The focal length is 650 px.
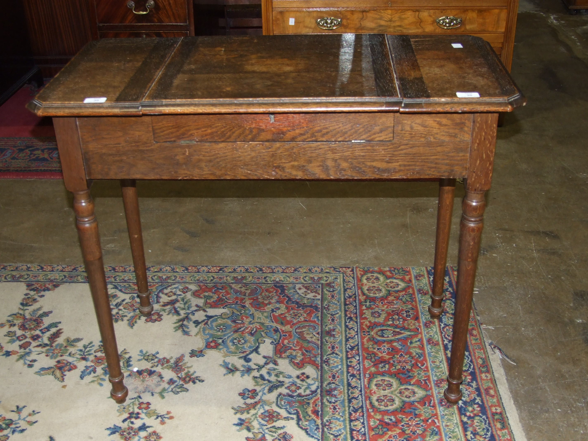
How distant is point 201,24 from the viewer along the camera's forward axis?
3.68 m

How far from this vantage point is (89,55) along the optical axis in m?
1.98

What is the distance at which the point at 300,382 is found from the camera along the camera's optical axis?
216cm

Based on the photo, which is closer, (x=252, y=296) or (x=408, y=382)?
(x=408, y=382)

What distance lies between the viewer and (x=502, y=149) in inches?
148

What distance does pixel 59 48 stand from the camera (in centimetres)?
454

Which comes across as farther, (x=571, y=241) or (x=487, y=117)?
(x=571, y=241)

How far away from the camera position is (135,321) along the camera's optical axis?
2.47 metres

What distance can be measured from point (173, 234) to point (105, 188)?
0.62 metres

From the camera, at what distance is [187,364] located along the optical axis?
2.25m

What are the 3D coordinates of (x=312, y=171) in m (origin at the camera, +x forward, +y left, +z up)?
(1.73, -0.05, 0.13)

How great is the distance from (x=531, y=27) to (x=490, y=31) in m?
2.78

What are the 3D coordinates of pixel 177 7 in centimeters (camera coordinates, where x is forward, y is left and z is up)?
(343, 62, 113)

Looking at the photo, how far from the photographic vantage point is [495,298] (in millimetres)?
2553

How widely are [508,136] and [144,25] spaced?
2.20 meters

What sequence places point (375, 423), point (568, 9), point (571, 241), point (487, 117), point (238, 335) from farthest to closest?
1. point (568, 9)
2. point (571, 241)
3. point (238, 335)
4. point (375, 423)
5. point (487, 117)

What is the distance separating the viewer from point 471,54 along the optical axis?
1899 millimetres

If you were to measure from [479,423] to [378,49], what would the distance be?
1.19 meters

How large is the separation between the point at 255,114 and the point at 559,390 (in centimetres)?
135

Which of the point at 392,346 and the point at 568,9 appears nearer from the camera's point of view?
the point at 392,346

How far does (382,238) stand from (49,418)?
1570 mm

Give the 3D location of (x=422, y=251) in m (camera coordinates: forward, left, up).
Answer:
(2.85, -0.56, -0.14)

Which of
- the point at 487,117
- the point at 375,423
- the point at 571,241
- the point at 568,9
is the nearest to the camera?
the point at 487,117
